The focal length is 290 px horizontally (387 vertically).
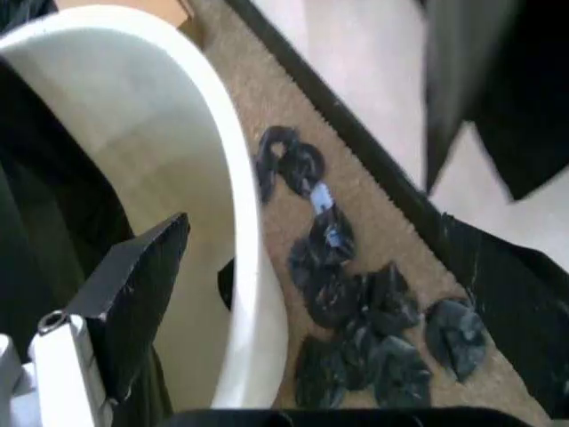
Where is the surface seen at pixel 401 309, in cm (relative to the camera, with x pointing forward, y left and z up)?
(35.5, -14.8, -8.6)

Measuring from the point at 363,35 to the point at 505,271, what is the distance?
25.9 centimetres

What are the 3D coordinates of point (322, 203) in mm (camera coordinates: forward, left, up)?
(412, -58, 14)

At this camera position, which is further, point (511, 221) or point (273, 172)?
point (273, 172)

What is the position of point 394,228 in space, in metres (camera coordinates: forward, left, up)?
(0.386, -0.151, -0.012)

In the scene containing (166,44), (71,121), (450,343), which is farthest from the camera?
(450,343)

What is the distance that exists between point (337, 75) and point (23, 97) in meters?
0.32

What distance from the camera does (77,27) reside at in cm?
17.4

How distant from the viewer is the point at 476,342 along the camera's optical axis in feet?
1.08

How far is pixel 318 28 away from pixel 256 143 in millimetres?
160

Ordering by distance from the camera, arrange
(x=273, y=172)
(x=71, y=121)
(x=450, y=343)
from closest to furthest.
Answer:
(x=71, y=121) < (x=450, y=343) < (x=273, y=172)

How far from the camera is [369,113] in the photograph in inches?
14.06

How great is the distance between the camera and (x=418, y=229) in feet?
1.23

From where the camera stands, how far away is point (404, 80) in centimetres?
27.8

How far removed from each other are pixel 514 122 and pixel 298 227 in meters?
0.29

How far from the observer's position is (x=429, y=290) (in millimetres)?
357

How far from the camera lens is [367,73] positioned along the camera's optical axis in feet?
1.05

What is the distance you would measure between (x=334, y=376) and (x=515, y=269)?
29.3cm

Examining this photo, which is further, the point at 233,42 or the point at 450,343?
the point at 233,42

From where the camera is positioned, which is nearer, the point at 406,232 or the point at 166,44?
the point at 166,44

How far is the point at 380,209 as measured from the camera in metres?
0.40

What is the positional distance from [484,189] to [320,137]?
0.777ft

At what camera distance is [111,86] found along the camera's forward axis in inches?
7.59
